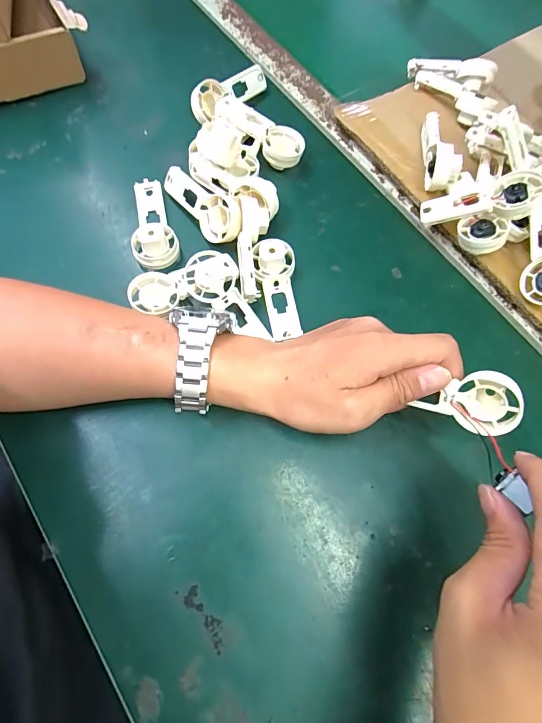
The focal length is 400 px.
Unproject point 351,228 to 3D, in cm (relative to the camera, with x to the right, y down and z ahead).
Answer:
(7.7, -12.5, 37.7)

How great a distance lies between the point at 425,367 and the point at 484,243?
0.509 feet

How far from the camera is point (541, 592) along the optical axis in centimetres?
15.9

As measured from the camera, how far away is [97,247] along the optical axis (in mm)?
478

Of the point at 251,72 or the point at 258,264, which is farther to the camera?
the point at 251,72

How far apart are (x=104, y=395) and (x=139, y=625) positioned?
15.5cm

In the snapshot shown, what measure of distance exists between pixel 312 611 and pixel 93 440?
198 millimetres

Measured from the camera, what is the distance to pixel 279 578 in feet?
0.90

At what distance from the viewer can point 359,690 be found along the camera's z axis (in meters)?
0.25

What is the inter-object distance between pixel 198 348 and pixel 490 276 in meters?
0.27

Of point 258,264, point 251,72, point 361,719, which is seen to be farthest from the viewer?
point 251,72

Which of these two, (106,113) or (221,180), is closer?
(221,180)

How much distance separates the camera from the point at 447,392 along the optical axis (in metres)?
0.26

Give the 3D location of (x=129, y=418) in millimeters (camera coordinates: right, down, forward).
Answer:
(-109, 44, 306)

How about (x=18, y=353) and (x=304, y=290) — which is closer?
(x=18, y=353)

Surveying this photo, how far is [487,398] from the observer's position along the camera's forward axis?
269mm

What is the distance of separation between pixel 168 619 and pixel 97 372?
17.1cm

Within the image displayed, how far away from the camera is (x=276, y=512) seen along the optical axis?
291 millimetres

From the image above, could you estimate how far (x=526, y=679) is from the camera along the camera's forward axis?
15.2 cm

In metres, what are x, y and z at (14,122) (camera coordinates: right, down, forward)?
(-0.262, -0.244, 0.407)

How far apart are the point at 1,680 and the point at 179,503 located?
15.5 centimetres

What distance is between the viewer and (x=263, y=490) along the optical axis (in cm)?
29.6

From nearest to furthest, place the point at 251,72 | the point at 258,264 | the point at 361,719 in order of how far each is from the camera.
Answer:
the point at 361,719, the point at 258,264, the point at 251,72
